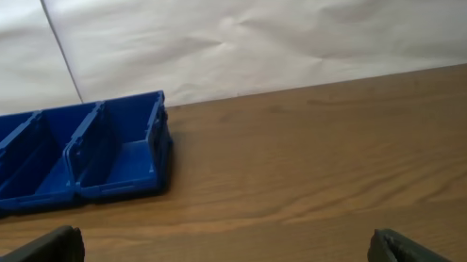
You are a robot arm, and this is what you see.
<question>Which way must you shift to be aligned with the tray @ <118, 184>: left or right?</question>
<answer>left</answer>
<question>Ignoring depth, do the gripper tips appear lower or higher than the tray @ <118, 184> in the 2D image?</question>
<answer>lower</answer>
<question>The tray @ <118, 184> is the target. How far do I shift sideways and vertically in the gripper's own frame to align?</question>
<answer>13.5 centimetres left and 15.0 centimetres down</answer>
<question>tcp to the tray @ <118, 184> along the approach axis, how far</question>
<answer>around 21.7 centimetres</answer>
